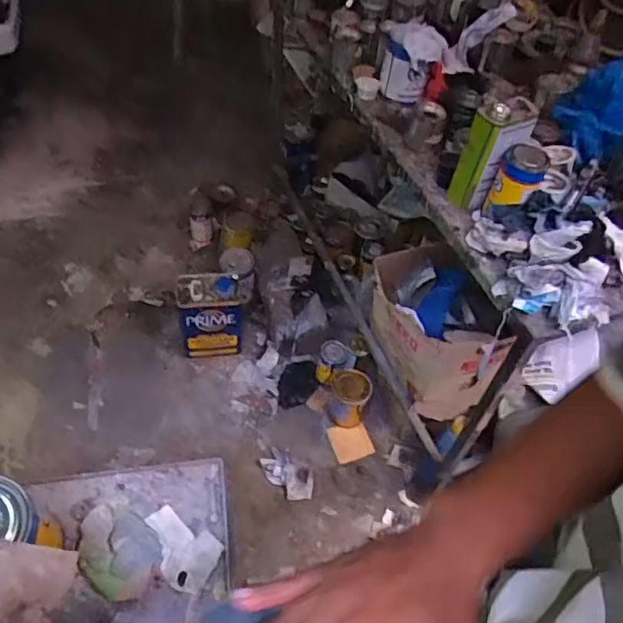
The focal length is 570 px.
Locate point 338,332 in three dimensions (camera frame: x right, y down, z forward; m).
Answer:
(0.078, 0.060, 1.636)

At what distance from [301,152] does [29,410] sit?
125.5 centimetres

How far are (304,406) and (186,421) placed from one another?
1.060ft

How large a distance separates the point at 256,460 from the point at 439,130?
88.7 centimetres

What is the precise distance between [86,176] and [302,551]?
1555mm

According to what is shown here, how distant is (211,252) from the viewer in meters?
1.909

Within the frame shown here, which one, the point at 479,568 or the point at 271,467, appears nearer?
the point at 479,568

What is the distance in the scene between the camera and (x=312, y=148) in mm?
2083

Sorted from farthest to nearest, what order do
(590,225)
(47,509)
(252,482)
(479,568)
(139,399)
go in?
(139,399) > (252,482) > (590,225) > (47,509) > (479,568)

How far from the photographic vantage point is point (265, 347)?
1.664m

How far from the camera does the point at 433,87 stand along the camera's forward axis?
4.080ft

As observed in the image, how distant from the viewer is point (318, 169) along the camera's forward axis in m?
2.089

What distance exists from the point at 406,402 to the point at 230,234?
75.1 centimetres

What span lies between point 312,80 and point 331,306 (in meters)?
0.999

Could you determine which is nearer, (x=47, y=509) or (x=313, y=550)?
(x=47, y=509)

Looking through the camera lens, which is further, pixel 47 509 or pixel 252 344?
pixel 252 344

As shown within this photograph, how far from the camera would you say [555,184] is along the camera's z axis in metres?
1.023

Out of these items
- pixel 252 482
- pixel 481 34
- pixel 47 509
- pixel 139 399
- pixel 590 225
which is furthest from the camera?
pixel 139 399

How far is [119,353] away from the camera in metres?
1.611

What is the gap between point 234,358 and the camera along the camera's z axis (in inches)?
63.93

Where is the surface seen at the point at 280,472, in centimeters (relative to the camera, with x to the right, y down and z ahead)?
(-7.7, 39.7, 141.1)

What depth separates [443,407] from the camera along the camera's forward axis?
136.0 centimetres

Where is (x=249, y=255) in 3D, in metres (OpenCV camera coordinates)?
(-0.189, -0.173, 1.748)
